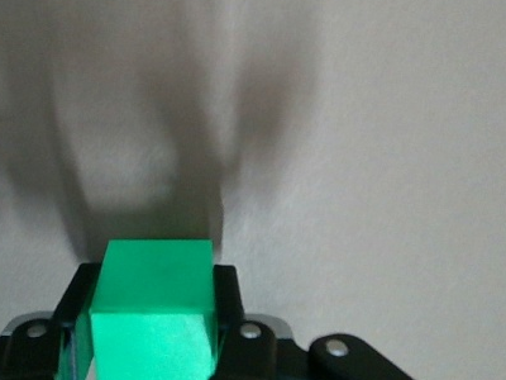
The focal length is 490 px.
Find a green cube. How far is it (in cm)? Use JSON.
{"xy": [154, 319], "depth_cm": 13.0}
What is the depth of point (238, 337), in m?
0.114
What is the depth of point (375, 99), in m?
0.152
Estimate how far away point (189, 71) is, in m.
0.147
